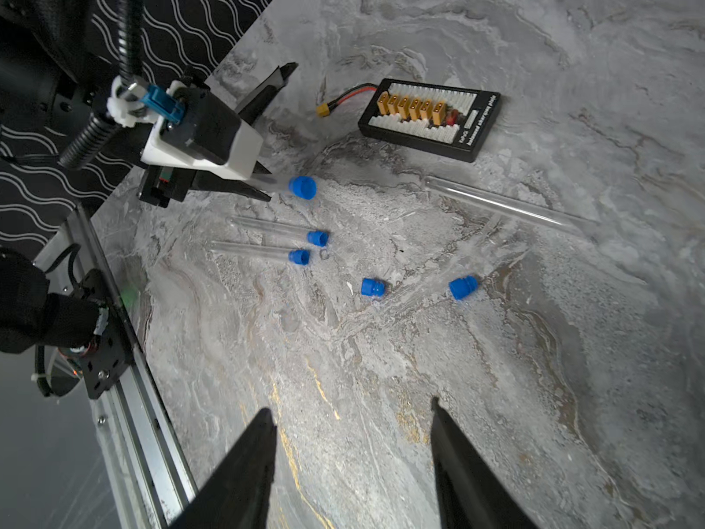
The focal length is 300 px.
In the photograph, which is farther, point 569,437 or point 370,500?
point 370,500

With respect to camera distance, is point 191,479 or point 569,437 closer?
point 569,437

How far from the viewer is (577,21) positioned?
12.37 inches

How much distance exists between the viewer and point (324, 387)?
0.283 m

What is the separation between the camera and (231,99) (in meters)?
0.525

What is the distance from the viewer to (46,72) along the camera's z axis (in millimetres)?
203

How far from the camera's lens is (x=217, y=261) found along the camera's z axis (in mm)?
396

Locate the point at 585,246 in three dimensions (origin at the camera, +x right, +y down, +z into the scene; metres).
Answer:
(0.190, -0.014, 0.238)

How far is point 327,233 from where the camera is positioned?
340mm

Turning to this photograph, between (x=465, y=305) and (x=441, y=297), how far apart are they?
22 millimetres

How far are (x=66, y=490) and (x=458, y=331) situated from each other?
0.480m

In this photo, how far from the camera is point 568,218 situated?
0.250 m

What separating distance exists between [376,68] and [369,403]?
397 mm

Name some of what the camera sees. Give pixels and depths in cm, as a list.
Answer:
- marble table [587, 366]: 21.2 cm
- bare tube [509, 208]: 27.0 cm

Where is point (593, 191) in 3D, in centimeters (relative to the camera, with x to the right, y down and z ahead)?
(20.7, -5.8, 25.0)

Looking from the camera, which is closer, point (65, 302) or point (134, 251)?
point (65, 302)

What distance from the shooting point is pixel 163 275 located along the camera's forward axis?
0.429 metres

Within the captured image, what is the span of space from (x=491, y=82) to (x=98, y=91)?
0.362m
